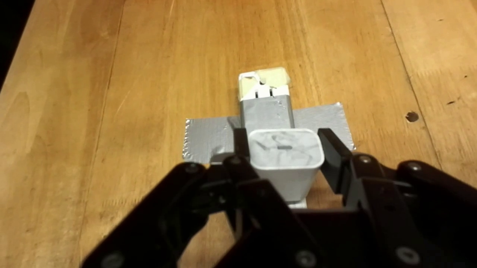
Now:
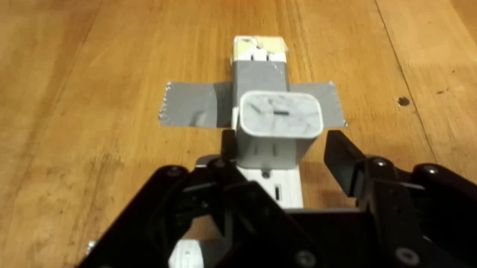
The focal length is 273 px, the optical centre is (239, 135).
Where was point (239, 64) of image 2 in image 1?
[245, 104]
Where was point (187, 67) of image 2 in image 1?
[201, 102]
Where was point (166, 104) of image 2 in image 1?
[187, 142]
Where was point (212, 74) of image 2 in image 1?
[225, 106]
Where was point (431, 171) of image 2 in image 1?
on the gripper
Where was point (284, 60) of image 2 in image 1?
[286, 92]
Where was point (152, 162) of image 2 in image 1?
hidden
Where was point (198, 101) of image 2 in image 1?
[215, 136]
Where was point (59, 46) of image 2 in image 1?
[88, 94]
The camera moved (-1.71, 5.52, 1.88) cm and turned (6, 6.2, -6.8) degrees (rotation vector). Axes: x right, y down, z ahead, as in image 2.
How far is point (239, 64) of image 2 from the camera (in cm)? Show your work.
Match in image 1: (245, 104)
Lens distortion: small
Without the rotation = (245, 104) rotated by (-6, -6.2, 6.8) degrees = (217, 132)
Disparity in y = 132 - 64 = 68 px
Pixels from centre = 132 - 135 = -3 px
Depth = (focal length * move down - pixels from centre * move ahead) / disparity = (273 * 5.52 - (-3) * 1.88) / 68 = (1506.96 - (-5.64)) / 68 = 1512.6 / 68 = 22.2 cm
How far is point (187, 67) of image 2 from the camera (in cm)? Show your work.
Match in image 1: (201, 102)
Lens distortion: small
Without the rotation = (201, 102) rotated by (-6, -6.2, 6.8) degrees = (173, 124)
Disparity in y = 124 - 67 = 57 px
Pixels from centre = 124 - 135 = -11 px
Depth = (focal length * move down - pixels from centre * move ahead) / disparity = (273 * 5.52 - (-11) * 1.88) / 57 = (1506.96 - (-20.68)) / 57 = 1527.64 / 57 = 26.8 cm
